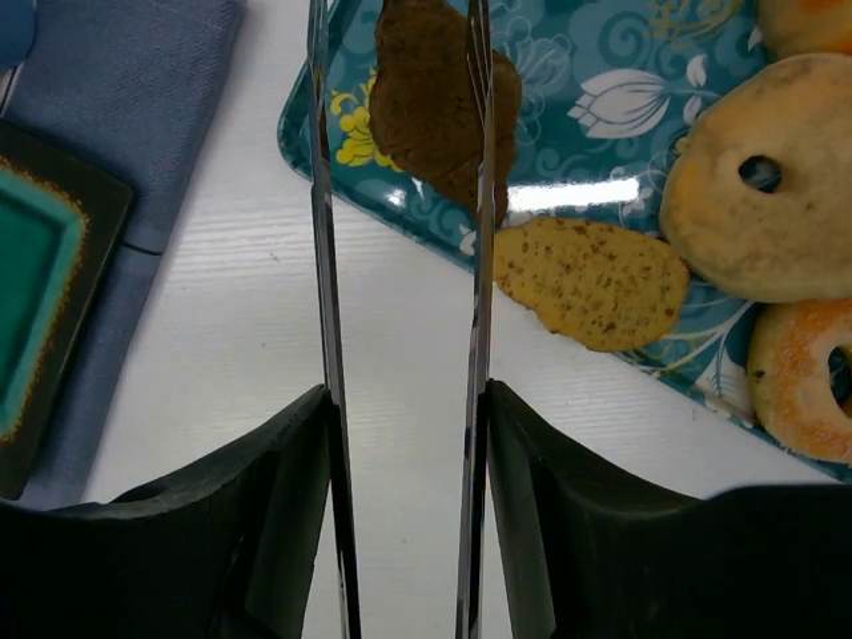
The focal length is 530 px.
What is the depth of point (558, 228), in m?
0.267
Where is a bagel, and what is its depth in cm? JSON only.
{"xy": [766, 175], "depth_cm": 25.5}
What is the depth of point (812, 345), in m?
0.247
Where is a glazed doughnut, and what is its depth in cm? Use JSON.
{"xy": [806, 380], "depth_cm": 25.1}
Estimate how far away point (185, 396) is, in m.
0.319
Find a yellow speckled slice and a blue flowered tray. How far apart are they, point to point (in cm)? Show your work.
Yellow speckled slice: pixel (593, 280), depth ~ 26.1 cm
Blue flowered tray: pixel (586, 148), depth ~ 27.3 cm
Difference across the image ~ 7.0 cm
Depth difference = 27.3 - 26.1 = 1.2 cm
Distance = sqrt(difference across the image**2 + depth difference**2) = sqrt(7.0**2 + 1.2**2) = 7.1 cm
